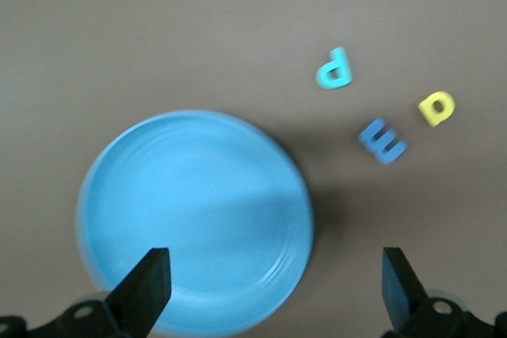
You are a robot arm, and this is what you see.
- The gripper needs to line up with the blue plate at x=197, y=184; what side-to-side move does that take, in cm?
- left: 8.1 centimeters
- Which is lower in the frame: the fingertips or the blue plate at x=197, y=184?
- the fingertips
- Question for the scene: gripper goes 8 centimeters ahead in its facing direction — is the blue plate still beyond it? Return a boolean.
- true
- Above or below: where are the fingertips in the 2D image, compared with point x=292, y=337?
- above
